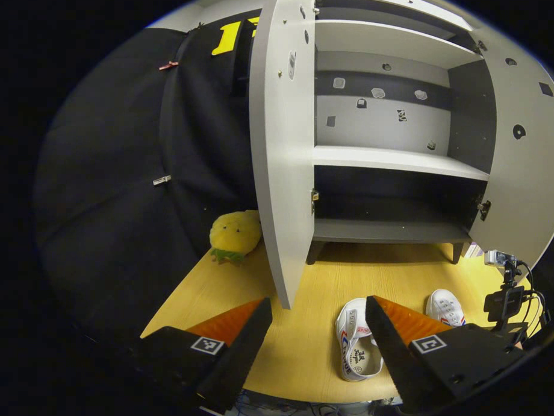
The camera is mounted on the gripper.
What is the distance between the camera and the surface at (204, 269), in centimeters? about 54 centimeters
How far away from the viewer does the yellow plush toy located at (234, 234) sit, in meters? about 0.56 meters
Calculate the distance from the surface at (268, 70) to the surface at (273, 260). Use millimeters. about 224 millimeters
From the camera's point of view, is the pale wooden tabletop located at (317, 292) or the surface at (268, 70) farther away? the pale wooden tabletop located at (317, 292)
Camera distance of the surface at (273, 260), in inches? about 9 inches
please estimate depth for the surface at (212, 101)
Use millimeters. about 717 millimeters
